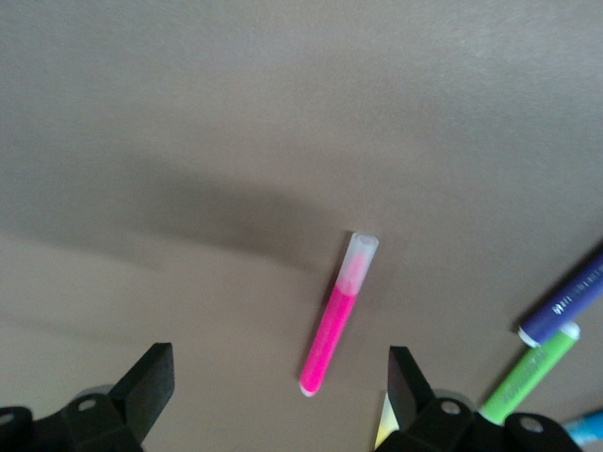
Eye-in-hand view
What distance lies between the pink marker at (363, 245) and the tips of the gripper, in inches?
3.3 in
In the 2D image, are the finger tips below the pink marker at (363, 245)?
yes
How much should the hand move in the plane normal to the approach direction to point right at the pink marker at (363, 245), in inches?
1.7 in right, then 1.9 in up
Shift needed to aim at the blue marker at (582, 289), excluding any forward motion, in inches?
6.9 in right, then 0.9 in up
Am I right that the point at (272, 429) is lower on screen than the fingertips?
yes
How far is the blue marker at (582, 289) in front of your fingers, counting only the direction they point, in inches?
2.0 in
